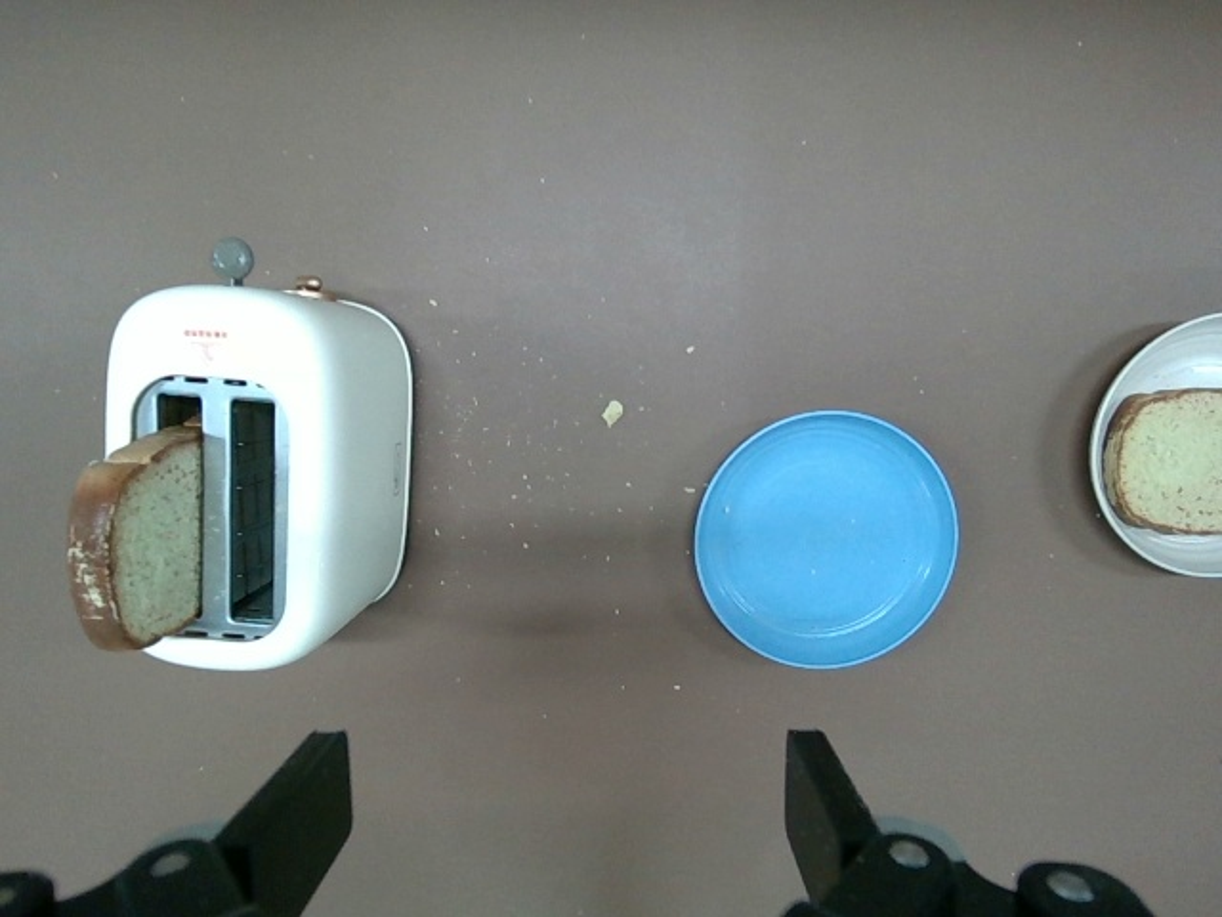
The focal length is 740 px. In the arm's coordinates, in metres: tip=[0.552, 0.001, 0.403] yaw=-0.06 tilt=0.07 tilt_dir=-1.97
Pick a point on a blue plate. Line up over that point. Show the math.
Blue plate: at (825, 524)
Spot straight below the gripper: (617, 463)
Offset right in the picture ≈ 0.161 m
Offset up in the picture ≈ -0.048 m
Picture right, in the arm's axes = (cos(yaw), sin(yaw)) = (cos(-0.06), sin(-0.06)) = (0.998, -0.060)
Picture up, in the arm's axes = (-sin(yaw), cos(yaw)) = (0.060, 0.998)
Move = offset right · picture right + offset up · picture up = 0.161 · (0.998, -0.060) + (-0.048) · (0.060, 0.998) = (0.158, -0.058) m
New position = tip + move = (0.552, 0.001) + (0.158, -0.058) = (0.710, -0.057) m
Distance to move = √(0.158² + (-0.058)²) = 0.168 m
Lined up before the move (within 0.02 m)? 0.168 ≥ 0.02, so no
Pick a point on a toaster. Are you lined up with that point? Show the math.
Toaster: at (294, 377)
Spot straight below the gripper: (617, 463)
Offset right in the picture ≈ -0.172 m
Offset up in the picture ≈ 0.076 m
Picture right, in the arm's axes = (cos(yaw), sin(yaw)) = (cos(-0.06), sin(-0.06)) = (0.998, -0.060)
Picture up, in the arm's axes = (-sin(yaw), cos(yaw)) = (0.060, 0.998)
Move = offset right · picture right + offset up · picture up = -0.172 · (0.998, -0.060) + 0.076 · (0.060, 0.998) = (-0.167, 0.086) m
New position = tip + move = (0.552, 0.001) + (-0.167, 0.086) = (0.385, 0.087) m
Distance to move = √((-0.167)² + 0.086²) = 0.188 m
Lined up (within 0.02 m)? 0.188 ≥ 0.02, so no
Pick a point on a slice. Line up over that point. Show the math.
Slice: at (134, 524)
Spot straight below the gripper: (617, 463)
Offset right in the picture ≈ -0.232 m
Offset up in the picture ≈ 0.007 m (measured in the arm's xy plane; from this camera angle, the point appears below the landing spot)
Picture right, in the arm's axes = (cos(yaw), sin(yaw)) = (cos(-0.06), sin(-0.06)) = (0.998, -0.060)
Picture up, in the arm's axes = (-sin(yaw), cos(yaw)) = (0.060, 0.998)
Move = offset right · picture right + offset up · picture up = -0.232 · (0.998, -0.060) + 0.007 · (0.060, 0.998) = (-0.231, 0.021) m
New position = tip + move = (0.552, 0.001) + (-0.231, 0.021) = (0.321, 0.022) m
Distance to move = √((-0.231)² + 0.021²) = 0.232 m
Lined up before the move (within 0.02 m)? 0.232 ≥ 0.02, so no
